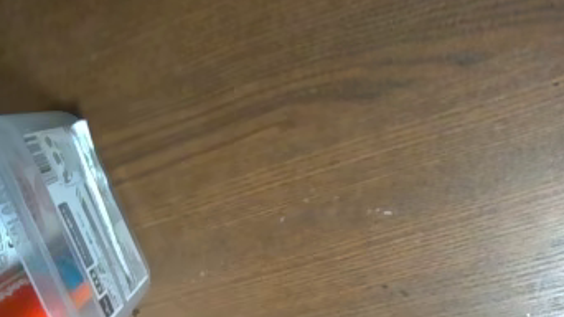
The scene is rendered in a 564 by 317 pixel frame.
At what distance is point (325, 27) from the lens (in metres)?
0.267

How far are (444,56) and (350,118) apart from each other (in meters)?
0.054

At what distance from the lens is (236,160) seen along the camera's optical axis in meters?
0.285

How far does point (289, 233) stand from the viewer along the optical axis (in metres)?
0.289

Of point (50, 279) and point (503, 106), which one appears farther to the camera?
point (503, 106)

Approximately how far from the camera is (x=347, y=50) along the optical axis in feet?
0.879

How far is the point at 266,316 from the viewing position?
11.77 inches

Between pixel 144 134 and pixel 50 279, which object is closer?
pixel 50 279

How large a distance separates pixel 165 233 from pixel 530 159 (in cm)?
19.6

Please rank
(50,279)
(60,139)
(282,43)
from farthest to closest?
(282,43)
(60,139)
(50,279)

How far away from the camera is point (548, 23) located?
254mm

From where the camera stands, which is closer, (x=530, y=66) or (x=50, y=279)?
(x=50, y=279)

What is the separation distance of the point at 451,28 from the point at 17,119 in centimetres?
20.5

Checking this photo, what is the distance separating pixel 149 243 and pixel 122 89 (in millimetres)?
86

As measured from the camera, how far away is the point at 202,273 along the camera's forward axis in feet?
0.981

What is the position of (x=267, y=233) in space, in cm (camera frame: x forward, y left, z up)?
(29.0, 0.8, -4.1)

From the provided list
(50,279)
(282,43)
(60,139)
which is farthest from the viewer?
(282,43)

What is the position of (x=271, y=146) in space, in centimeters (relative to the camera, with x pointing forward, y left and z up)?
(28.1, 0.6, 0.6)

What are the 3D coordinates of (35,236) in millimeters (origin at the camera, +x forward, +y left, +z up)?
(203, 94, -30)

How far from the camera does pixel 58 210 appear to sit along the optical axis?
0.228 meters

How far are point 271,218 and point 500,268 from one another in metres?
0.123

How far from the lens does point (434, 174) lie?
0.273 meters

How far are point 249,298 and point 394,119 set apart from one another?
4.97 inches
